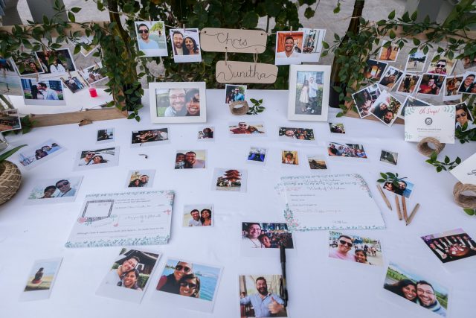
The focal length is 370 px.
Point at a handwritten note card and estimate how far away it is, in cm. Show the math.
Position in the image: (329, 202)
Edges: (280, 196), (379, 210)
Size in pixels = √((379 − 280)² + (210 − 196)²) = 100 px
Physical size ≈ 21.4 cm
Distance from the camera = focal length × physical size / size in pixels = 370 × 21.4 / 100 = 79.2 cm
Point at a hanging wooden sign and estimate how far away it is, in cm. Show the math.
Position in the image: (233, 40)
Edges: (200, 39), (265, 42)
Size in pixels = √((265 − 200)² + (42 − 39)²) = 65 px
Physical size ≈ 17.3 cm
Distance from the camera = focal length × physical size / size in pixels = 370 × 17.3 / 65 = 98.5 cm
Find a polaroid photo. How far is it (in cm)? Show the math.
Position in the image: (189, 284)
Edges: (158, 282), (217, 287)
Size in pixels = √((217 − 158)² + (287 − 282)²) = 59 px
Physical size ≈ 10.5 cm
Distance from the camera = focal length × physical size / size in pixels = 370 × 10.5 / 59 = 65.8 cm
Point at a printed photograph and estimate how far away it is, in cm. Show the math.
Position in the image: (355, 249)
Edges: (329, 241), (382, 256)
Size in pixels = √((382 − 329)² + (256 − 241)²) = 55 px
Physical size ≈ 10.6 cm
Distance from the camera = focal length × physical size / size in pixels = 370 × 10.6 / 55 = 71.3 cm
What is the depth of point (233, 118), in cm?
103.7
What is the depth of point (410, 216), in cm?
76.7
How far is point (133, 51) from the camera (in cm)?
96.0
